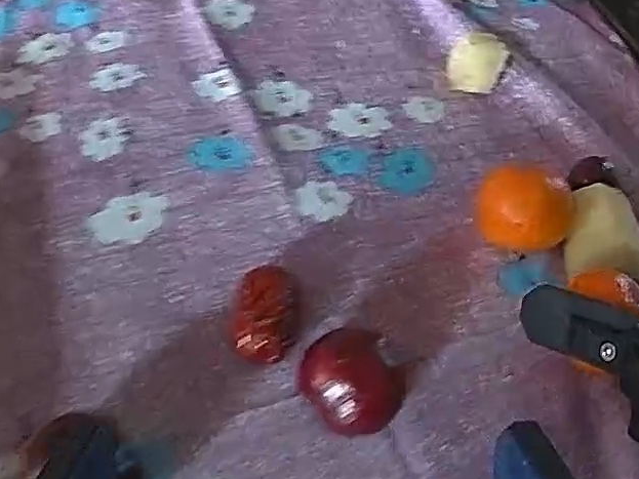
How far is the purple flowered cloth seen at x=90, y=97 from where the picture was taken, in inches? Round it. Approximately 9 in.
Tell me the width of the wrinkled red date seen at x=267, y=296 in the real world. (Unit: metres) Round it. Roughly 0.02 m.
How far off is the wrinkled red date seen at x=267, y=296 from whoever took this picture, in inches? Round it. It's roughly 7 in from the lens.
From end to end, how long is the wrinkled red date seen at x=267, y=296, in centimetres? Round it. I'd say 3 cm.
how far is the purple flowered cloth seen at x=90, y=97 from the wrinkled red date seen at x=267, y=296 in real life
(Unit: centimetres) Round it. Close to 12 cm.
